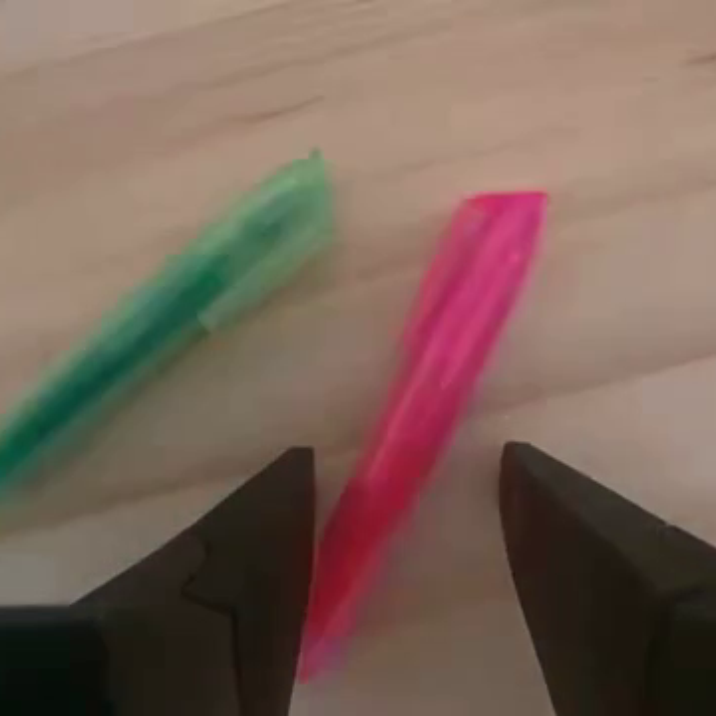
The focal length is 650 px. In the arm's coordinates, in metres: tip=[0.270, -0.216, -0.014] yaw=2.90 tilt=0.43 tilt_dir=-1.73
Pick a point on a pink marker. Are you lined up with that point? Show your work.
Pink marker: at (436, 368)
Where the gripper would land: (417, 471)
Error right in the image ≈ 0.003 m
Error up in the image ≈ 0.017 m
Image right, in the arm's axes = (cos(yaw), sin(yaw)) = (cos(2.90), sin(2.90)) = (-0.971, 0.239)
Image up, in the arm's axes = (-sin(yaw), cos(yaw)) = (-0.239, -0.971)
Move = error right × image right + error up × image up = 0.003 × (-0.971, 0.239) + 0.017 × (-0.239, -0.971) = (-0.007, -0.016) m
Target = tip + move = (0.270, -0.216) + (-0.007, -0.016) = (0.263, -0.232) m
Length of the move = √((-0.007)² + (-0.016)²) = 0.017 m
Lined up (within 0.02 m)? 0.017 < 0.02, so yes
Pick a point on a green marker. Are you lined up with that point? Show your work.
Green marker: at (148, 339)
Where the gripper would land: (417, 471)
Error right in the image ≈ -0.046 m
Error up in the image ≈ 0.023 m
Image right, in the arm's axes = (cos(yaw), sin(yaw)) = (cos(2.90), sin(2.90)) = (-0.971, 0.239)
Image up, in the arm's axes = (-sin(yaw), cos(yaw)) = (-0.239, -0.971)
Move = error right × image right + error up × image up = -0.046 × (-0.971, 0.239) + 0.023 × (-0.239, -0.971) = (0.039, -0.033) m
Target = tip + move = (0.270, -0.216) + (0.039, -0.033) = (0.309, -0.249) m
Length of the move = √(0.039² + (-0.033)²) = 0.051 m
Lined up (within 0.02 m)? 0.051 ≥ 0.02, so no
